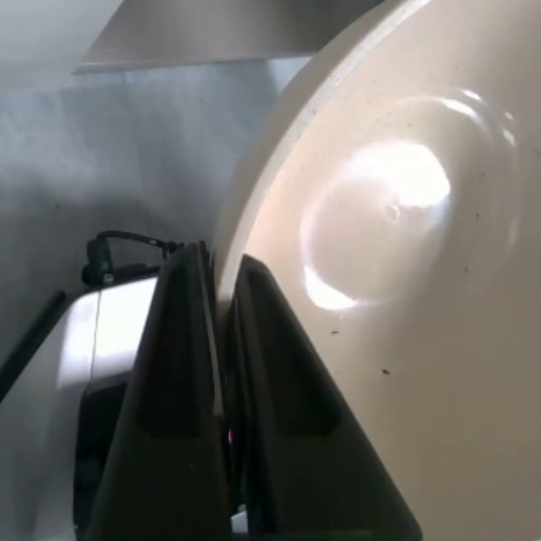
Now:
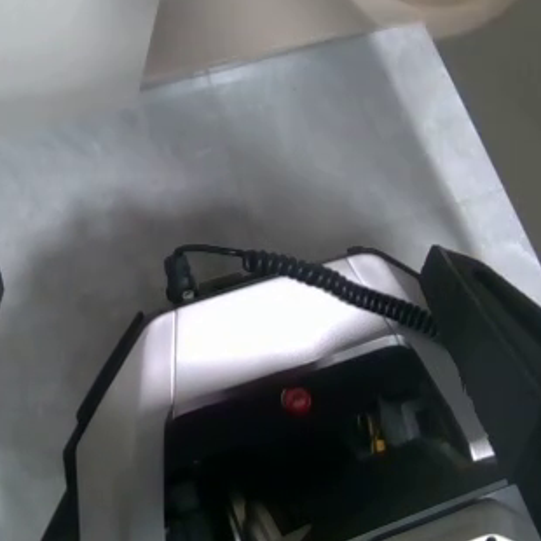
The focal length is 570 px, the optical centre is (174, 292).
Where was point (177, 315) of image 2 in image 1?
[99, 296]
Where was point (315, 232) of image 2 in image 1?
[210, 233]
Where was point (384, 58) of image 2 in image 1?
[277, 84]
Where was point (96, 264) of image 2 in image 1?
out of view
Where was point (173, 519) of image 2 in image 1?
[79, 491]
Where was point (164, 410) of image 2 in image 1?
[81, 387]
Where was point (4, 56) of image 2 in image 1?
out of view
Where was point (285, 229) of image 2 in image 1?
[182, 227]
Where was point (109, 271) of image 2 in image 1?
[11, 250]
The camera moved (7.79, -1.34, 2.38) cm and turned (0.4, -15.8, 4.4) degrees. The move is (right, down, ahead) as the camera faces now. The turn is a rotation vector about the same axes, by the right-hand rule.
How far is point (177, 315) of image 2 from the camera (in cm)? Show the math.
In image 1: (99, 296)
Lens distortion: small
Without the rotation = (99, 296) rotated by (-0.4, 15.8, -4.4) degrees = (258, 300)
Disparity in x = 258 - 177 = 81 px
Pixels from centre = 258 - 174 = 84 px
Depth = (focal length · move right - pixels from centre · move ahead) / disparity = (570 · 7.79 - 84 · 2.38) / 81 = (4440.3 - 199.92) / 81 = 4240.38 / 81 = 52.4 cm
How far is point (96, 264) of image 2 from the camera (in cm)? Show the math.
In image 1: out of view, so can't triangulate
Estimated depth ≈ 73.2 cm
